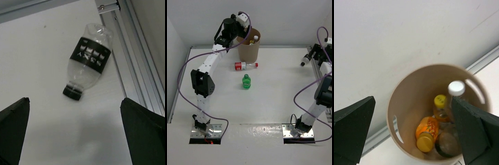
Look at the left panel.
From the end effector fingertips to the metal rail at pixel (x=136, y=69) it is 0.224 m.
